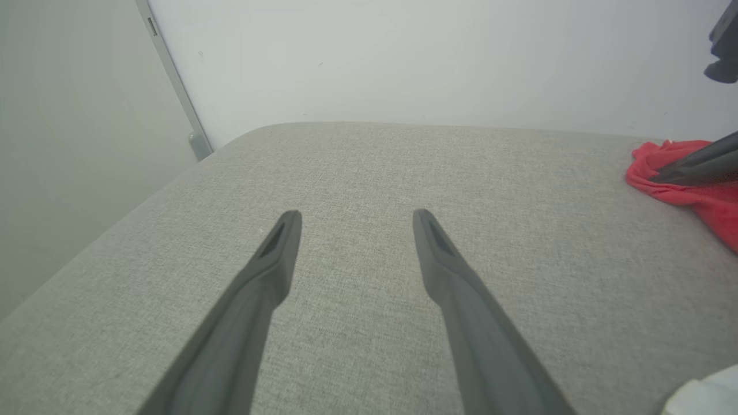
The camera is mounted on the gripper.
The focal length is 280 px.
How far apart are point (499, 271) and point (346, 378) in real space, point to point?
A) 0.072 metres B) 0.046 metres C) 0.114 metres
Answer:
C)
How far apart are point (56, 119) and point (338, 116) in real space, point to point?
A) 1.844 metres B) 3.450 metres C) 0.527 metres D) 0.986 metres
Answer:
C)
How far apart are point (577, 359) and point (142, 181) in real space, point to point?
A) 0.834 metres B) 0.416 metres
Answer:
A)
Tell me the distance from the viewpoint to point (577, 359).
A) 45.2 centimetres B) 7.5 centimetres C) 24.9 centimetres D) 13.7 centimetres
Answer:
D)
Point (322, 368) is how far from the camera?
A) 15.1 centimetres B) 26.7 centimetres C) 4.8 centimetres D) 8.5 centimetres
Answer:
A)
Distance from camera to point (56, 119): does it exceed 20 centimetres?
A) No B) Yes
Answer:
B)
